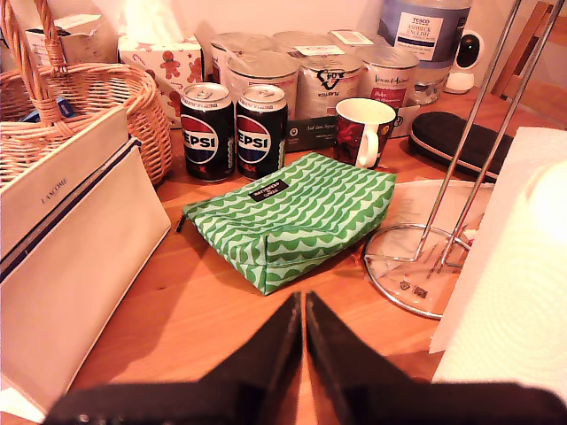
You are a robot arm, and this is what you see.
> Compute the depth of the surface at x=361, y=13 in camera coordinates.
763 mm
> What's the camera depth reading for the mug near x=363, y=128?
535 mm
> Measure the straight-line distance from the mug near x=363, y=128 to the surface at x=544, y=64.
715 mm
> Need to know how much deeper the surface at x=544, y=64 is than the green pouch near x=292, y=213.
509 mm
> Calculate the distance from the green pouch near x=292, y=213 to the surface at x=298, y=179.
69 mm
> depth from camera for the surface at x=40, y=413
274 mm
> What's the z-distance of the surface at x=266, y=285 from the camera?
383 mm
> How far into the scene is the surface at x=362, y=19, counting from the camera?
770 mm
